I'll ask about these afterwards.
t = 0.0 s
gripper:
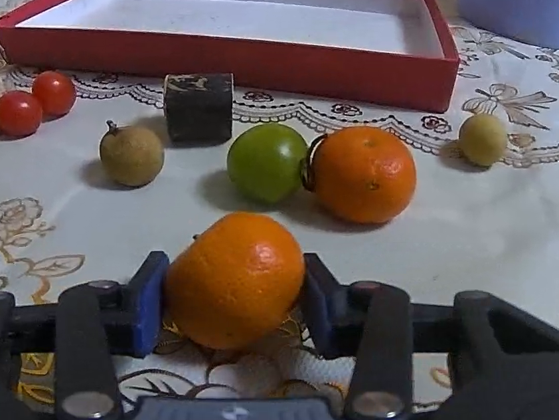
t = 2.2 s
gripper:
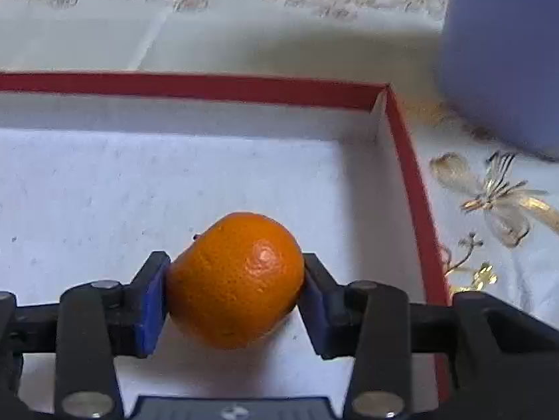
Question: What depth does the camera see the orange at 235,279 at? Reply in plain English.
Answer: Its depth is about 0.114 m.

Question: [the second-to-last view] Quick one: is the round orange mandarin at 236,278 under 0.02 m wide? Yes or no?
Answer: no

